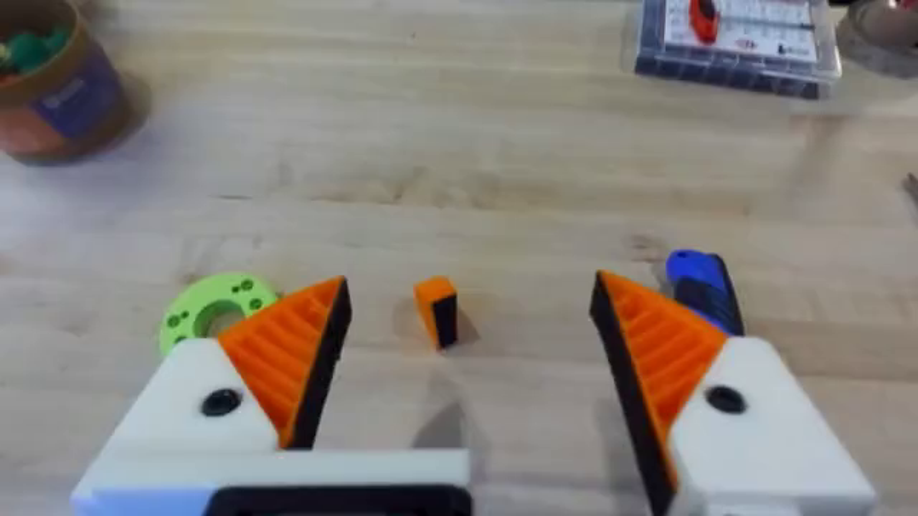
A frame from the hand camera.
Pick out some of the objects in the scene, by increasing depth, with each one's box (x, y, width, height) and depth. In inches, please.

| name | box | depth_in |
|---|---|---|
| orange and black block | [415, 277, 43, 73] | 13.1 |
| blue and black tool | [666, 249, 78, 86] | 15.7 |
| green plastic ring | [159, 272, 118, 85] | 15.7 |
| brown cup | [0, 0, 132, 163] | 18.2 |

